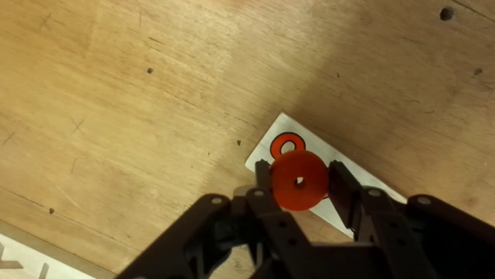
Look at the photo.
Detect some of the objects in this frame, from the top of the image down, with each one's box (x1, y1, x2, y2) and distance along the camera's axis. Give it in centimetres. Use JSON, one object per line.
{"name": "white rectangular card", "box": [245, 112, 406, 237], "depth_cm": 23.0}
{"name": "white printed board", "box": [0, 221, 115, 279], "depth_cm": 27.2}

